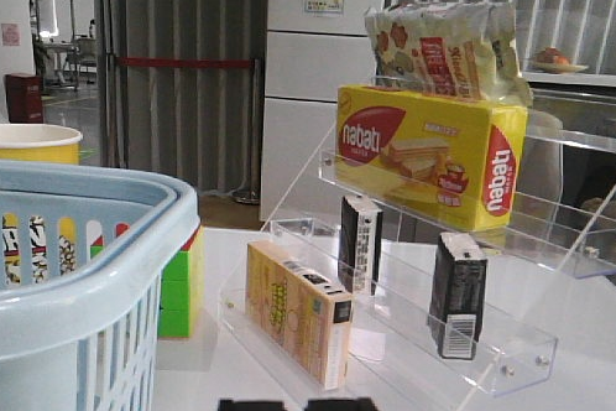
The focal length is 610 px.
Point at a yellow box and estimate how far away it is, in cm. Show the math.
Position in the image: (438, 155)
Endpoints: (418, 211), (434, 97)
Span in pixels = √((434 - 418)² + (211 - 97)²) = 115 px
Actual span ≈ 9.0 cm
Distance from the camera = focal length · actual span / span in pixels = 610 · 9.0 / 115 = 47.7 cm
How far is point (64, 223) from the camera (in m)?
0.410
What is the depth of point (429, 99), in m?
0.477
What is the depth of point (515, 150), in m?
0.445
